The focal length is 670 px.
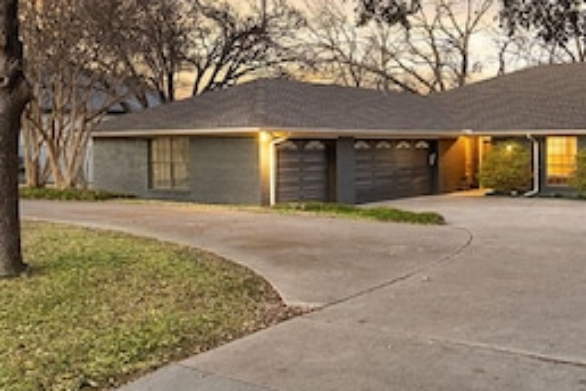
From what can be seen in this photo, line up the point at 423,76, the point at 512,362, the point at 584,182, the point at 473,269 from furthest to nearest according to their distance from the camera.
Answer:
the point at 423,76 → the point at 584,182 → the point at 473,269 → the point at 512,362

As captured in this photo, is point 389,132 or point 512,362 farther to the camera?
point 389,132

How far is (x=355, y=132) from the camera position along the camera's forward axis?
753 inches

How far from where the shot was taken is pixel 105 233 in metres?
12.4

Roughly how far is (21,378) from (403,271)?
173 inches

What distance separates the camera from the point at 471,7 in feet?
108

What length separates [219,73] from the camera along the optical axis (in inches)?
1284

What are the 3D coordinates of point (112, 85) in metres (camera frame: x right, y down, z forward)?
(-5.87, -3.87, 25.27)

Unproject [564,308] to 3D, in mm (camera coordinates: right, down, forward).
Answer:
(2597, 1094, 6075)

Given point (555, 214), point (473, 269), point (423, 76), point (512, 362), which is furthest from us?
point (423, 76)

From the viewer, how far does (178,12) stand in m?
28.2

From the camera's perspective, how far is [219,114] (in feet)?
64.8

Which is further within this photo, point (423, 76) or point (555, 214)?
point (423, 76)

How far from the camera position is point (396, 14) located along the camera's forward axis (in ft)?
22.5

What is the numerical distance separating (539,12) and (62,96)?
18547mm

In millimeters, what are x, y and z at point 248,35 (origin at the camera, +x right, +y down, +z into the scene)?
(-1728, -7207, 31078)

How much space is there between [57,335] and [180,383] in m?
1.63

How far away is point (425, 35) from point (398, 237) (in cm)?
2538

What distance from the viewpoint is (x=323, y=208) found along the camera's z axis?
16273 mm

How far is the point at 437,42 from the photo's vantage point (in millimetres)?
34853

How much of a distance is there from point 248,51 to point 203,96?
9989mm

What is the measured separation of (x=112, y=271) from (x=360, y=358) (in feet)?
14.4

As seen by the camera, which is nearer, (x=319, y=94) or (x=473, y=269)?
(x=473, y=269)
